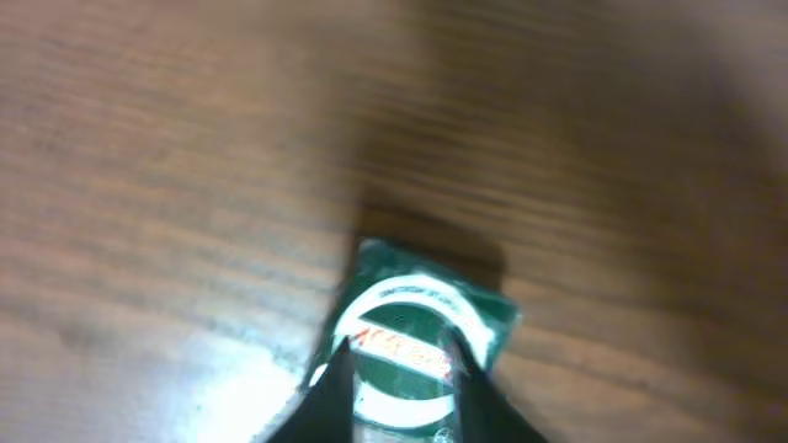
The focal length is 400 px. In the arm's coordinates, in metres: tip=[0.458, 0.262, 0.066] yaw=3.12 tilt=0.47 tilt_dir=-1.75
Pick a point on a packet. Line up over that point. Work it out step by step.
Packet: pixel (409, 299)
Spot straight below the gripper: (380, 326)
Offset right in the picture ≈ 0.010 m
Offset up in the picture ≈ 0.009 m
Picture right, in the arm's axes = (cos(yaw), sin(yaw)) = (cos(3.12), sin(3.12)) = (-1.000, 0.022)
Picture up, in the arm's axes = (-sin(yaw), cos(yaw)) = (-0.022, -1.000)
Move = offset right * picture right + offset up * picture up = 0.010 * (-1.000, 0.022) + 0.009 * (-0.022, -1.000) = (-0.010, -0.009) m
Target = tip + move = (0.458, 0.262) + (-0.010, -0.009) = (0.448, 0.253) m
Length of the move = sqrt((-0.010)^2 + (-0.009)^2) = 0.013 m
Lined up already (within 0.02 m)? 0.013 < 0.02, so yes
